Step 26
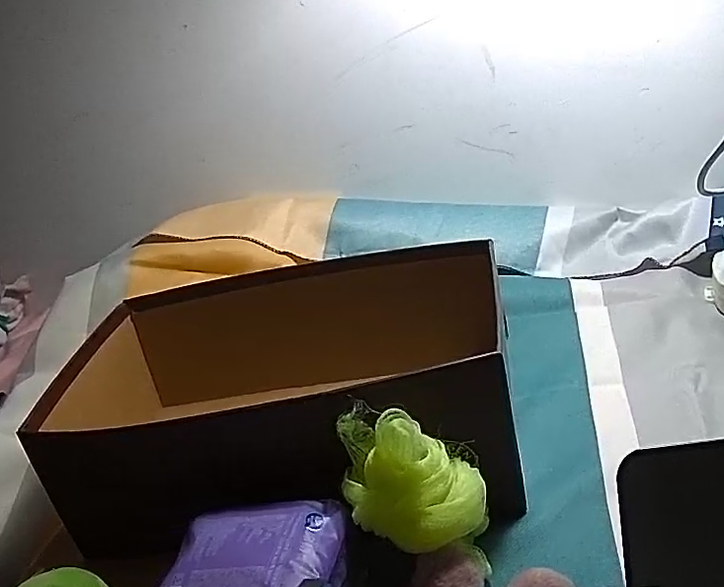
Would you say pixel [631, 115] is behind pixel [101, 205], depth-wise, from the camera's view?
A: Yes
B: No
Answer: B: No
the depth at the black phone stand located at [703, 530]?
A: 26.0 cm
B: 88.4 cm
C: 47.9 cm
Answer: A: 26.0 cm
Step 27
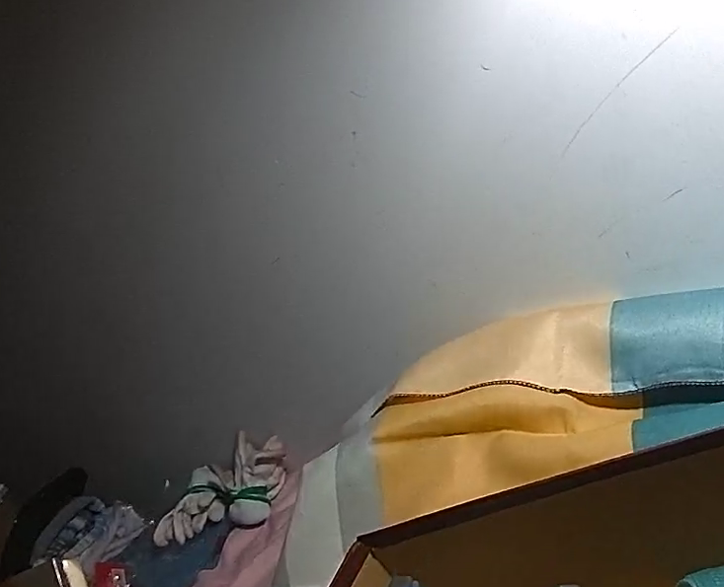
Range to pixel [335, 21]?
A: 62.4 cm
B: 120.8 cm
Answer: A: 62.4 cm
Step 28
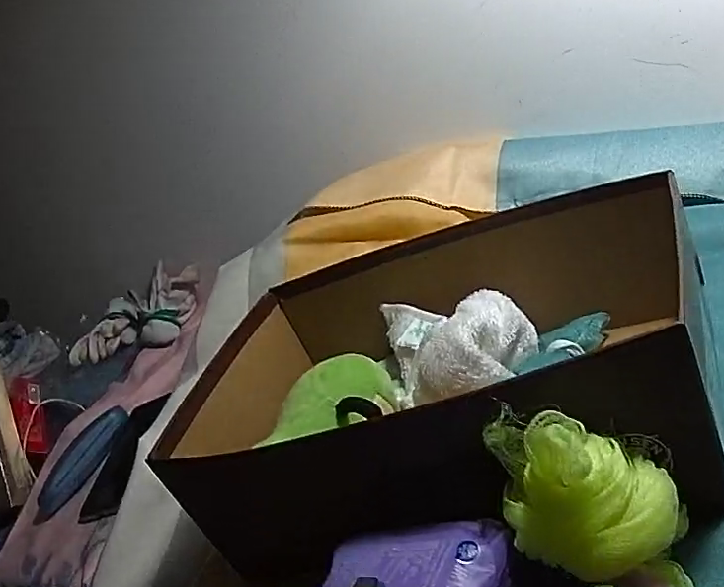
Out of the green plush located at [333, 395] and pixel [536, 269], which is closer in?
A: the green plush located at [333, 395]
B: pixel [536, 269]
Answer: A: the green plush located at [333, 395]
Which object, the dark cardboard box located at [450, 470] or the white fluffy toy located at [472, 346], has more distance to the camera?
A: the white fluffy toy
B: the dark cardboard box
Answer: A: the white fluffy toy
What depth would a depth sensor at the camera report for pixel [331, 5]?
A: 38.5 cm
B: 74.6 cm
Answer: B: 74.6 cm
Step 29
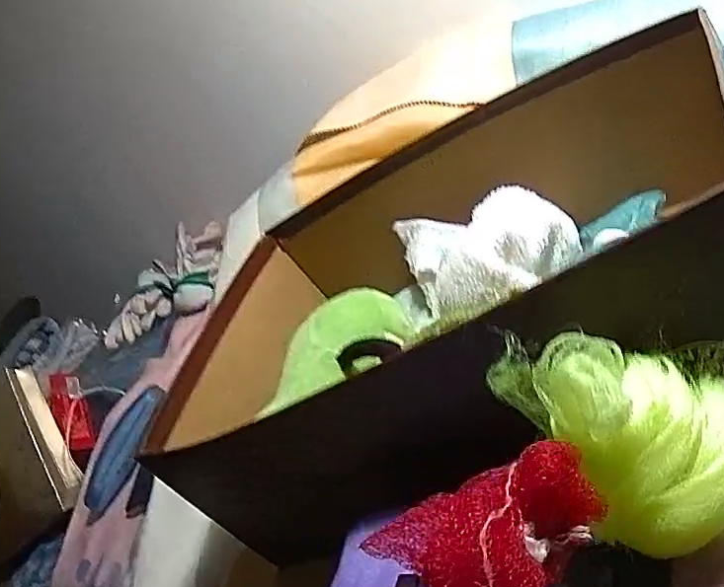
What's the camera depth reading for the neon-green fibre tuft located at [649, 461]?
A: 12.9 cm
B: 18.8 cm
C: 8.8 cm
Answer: B: 18.8 cm
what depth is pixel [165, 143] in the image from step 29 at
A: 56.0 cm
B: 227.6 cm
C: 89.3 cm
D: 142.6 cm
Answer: C: 89.3 cm
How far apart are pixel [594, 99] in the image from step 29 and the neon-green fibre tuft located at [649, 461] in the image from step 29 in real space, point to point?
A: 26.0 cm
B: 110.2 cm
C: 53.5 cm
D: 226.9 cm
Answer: A: 26.0 cm
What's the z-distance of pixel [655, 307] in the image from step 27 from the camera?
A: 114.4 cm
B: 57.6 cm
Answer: B: 57.6 cm
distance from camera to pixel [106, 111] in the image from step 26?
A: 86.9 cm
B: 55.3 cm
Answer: A: 86.9 cm
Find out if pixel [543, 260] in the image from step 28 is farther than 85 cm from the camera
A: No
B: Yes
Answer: A: No
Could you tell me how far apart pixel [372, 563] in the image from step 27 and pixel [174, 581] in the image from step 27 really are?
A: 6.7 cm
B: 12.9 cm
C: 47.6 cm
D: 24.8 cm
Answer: C: 47.6 cm
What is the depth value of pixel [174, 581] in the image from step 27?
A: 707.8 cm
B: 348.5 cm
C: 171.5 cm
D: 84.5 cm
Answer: D: 84.5 cm
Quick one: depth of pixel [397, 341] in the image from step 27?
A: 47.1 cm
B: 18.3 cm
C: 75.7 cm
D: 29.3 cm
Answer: C: 75.7 cm
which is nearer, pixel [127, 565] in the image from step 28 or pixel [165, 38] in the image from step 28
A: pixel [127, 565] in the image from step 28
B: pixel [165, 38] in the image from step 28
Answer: A: pixel [127, 565] in the image from step 28
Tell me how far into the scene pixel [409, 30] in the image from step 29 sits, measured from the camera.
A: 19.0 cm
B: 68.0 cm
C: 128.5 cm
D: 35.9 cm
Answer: B: 68.0 cm
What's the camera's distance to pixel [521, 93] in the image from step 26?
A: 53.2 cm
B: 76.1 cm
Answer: B: 76.1 cm
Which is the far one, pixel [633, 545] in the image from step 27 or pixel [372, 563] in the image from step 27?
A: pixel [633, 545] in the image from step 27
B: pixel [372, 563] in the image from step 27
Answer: B: pixel [372, 563] in the image from step 27
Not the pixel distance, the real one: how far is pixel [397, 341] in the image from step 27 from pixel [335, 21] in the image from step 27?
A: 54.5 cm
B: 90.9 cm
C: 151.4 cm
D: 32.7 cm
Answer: D: 32.7 cm
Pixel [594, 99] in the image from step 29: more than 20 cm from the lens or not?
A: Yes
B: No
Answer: A: Yes
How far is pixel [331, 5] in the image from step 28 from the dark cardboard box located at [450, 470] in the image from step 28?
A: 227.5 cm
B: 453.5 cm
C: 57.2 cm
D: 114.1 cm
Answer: C: 57.2 cm
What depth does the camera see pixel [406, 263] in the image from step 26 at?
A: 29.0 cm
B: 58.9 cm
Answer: B: 58.9 cm
